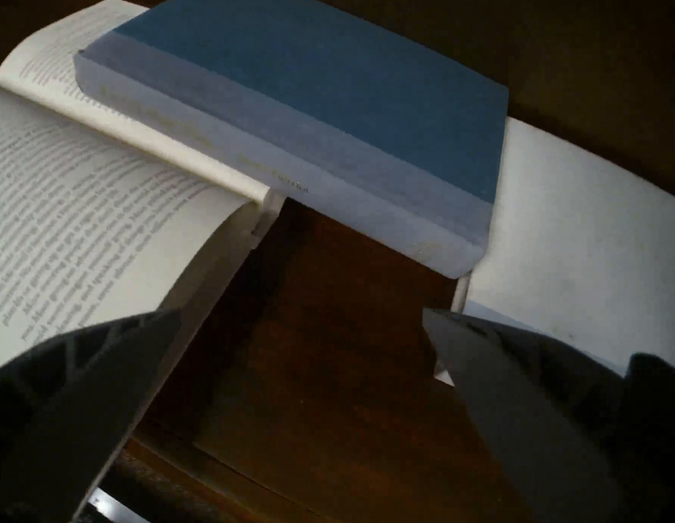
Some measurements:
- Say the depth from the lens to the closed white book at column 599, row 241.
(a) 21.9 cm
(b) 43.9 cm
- (a)
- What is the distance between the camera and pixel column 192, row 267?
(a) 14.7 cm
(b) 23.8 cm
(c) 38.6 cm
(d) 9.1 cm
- (a)
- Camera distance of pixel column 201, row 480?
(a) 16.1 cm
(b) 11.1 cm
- (a)
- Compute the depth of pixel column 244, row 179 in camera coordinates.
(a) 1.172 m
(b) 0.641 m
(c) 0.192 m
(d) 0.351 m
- (c)
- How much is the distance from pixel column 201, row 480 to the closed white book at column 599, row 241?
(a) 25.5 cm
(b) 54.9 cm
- (a)
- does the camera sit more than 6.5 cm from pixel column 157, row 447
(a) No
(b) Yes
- (b)
